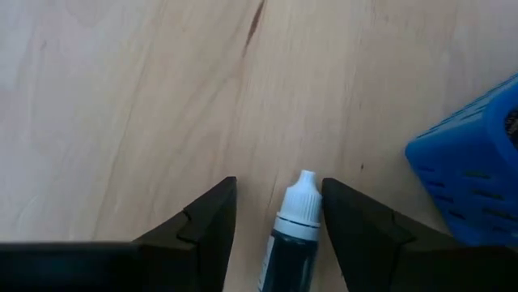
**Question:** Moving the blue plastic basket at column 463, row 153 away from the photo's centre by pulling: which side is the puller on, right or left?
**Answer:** right

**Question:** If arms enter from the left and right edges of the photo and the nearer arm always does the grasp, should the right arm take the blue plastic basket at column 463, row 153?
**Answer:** yes

